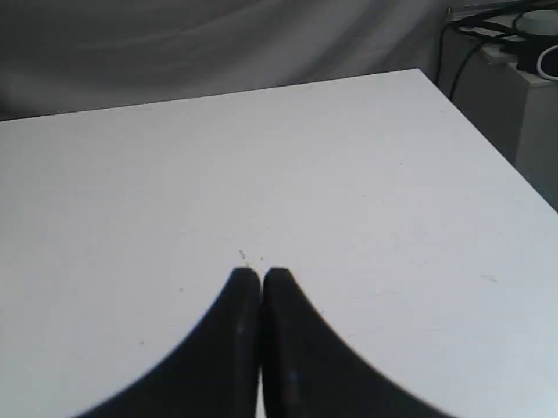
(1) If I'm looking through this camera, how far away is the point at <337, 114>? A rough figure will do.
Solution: about 58 centimetres
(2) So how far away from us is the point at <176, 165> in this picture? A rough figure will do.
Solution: about 52 centimetres
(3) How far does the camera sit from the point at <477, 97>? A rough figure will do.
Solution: about 106 centimetres
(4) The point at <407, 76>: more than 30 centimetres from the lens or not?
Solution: yes
